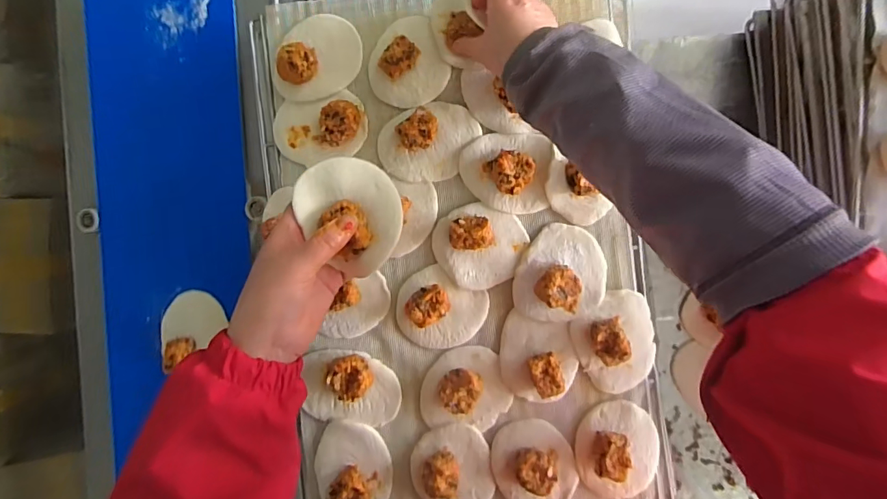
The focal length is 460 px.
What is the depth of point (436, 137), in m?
0.478
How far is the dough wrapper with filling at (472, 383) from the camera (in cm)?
49.3
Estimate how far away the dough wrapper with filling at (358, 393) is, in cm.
50.2
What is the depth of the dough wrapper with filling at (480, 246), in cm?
49.1
